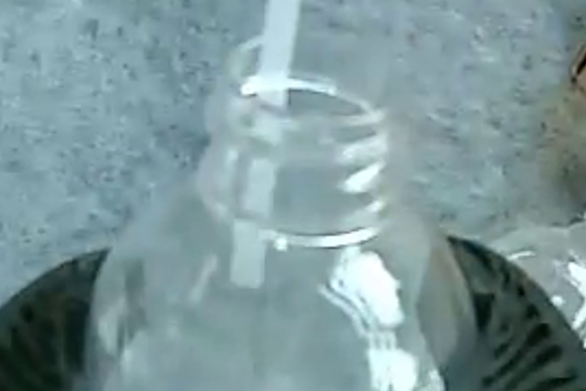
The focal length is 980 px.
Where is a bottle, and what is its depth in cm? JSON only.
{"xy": [283, 317], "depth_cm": 11.8}
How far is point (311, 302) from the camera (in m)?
0.118
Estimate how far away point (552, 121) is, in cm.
25.6
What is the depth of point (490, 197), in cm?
24.3
